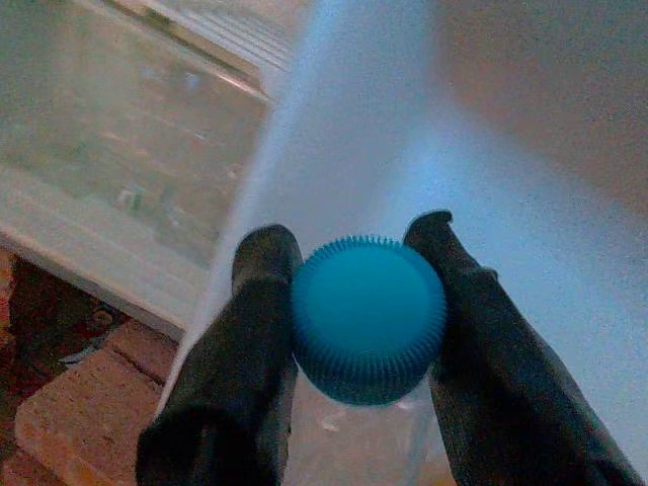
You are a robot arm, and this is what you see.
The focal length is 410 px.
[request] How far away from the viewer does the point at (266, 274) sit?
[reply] 7.6 cm.
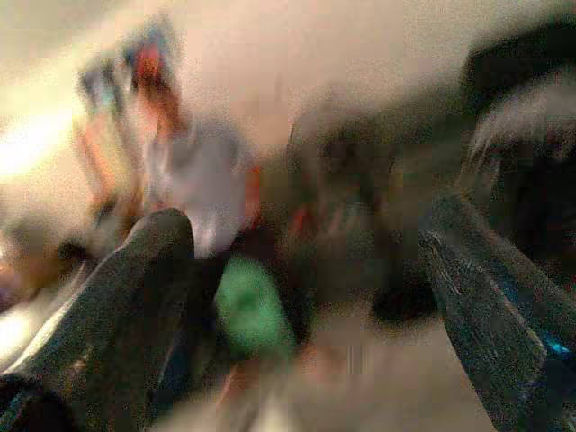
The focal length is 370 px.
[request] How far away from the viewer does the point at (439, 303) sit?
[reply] 8.9 cm.
